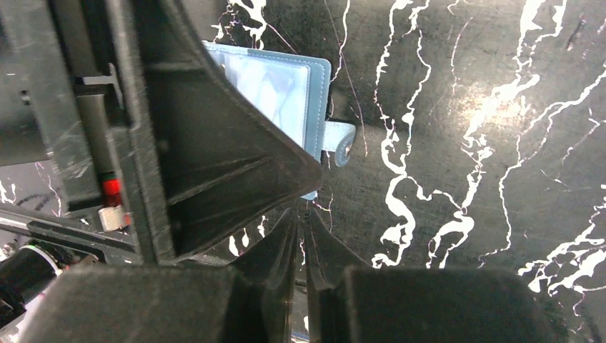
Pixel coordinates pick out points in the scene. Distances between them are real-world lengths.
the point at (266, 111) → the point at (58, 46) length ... 14 cm.
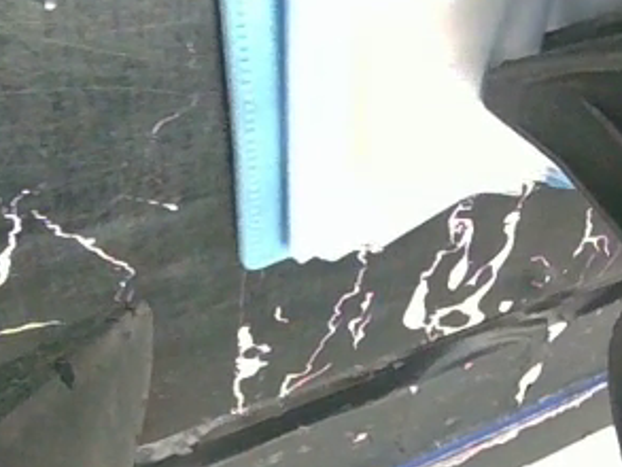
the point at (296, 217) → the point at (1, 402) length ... 15 cm.
